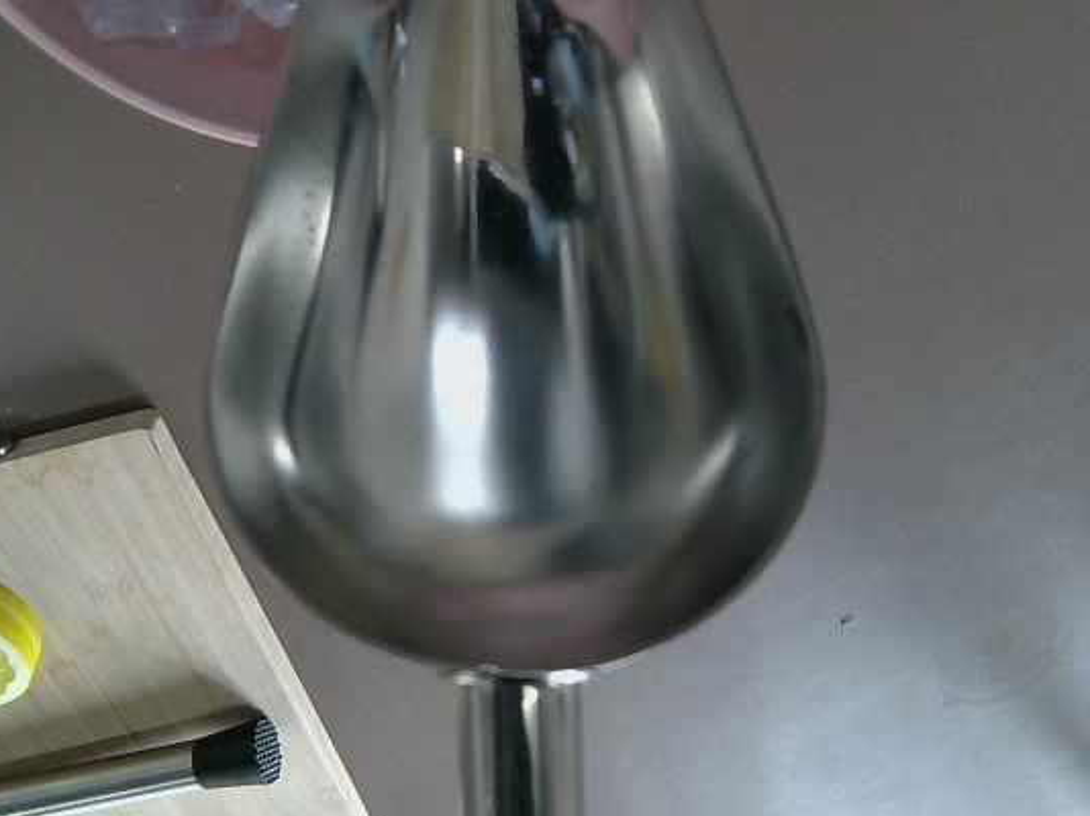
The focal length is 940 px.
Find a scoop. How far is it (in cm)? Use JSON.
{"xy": [515, 376], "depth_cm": 11.1}
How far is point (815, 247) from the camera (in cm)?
34.9
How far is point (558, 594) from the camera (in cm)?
11.5
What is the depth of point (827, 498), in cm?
41.9
